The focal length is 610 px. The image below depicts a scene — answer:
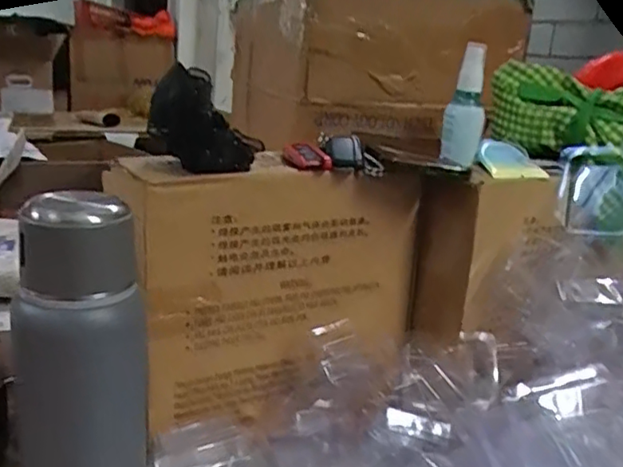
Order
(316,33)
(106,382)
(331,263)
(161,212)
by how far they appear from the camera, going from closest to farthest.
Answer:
1. (106,382)
2. (161,212)
3. (331,263)
4. (316,33)

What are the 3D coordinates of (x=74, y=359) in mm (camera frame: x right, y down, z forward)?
(-160, 85, 414)

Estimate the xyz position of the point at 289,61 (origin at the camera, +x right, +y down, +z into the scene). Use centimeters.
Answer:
(-3.8, -29.1, 103.7)

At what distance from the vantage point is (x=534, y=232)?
607 mm

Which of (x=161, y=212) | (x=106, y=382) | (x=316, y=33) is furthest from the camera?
(x=316, y=33)

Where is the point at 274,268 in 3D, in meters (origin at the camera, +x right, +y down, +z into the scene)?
(-0.033, 0.032, 0.559)

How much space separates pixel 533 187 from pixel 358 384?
254mm

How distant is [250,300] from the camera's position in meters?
0.56

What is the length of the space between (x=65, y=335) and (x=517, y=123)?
0.51m

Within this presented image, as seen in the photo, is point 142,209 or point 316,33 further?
point 316,33

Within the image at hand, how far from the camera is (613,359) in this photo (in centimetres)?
50.7

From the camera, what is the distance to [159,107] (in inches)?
20.94

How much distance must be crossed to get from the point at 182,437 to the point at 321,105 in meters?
0.45

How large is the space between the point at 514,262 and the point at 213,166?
308mm

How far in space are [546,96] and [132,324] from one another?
0.49 m

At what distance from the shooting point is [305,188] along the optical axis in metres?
0.56

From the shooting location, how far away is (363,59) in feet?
2.67

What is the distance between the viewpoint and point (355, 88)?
0.83 m

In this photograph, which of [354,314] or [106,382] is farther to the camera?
[354,314]

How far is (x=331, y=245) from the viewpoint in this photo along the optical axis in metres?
0.58

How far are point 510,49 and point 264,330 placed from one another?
1.720 ft

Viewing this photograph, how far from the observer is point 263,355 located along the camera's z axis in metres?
0.58

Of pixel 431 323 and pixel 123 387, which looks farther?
pixel 431 323
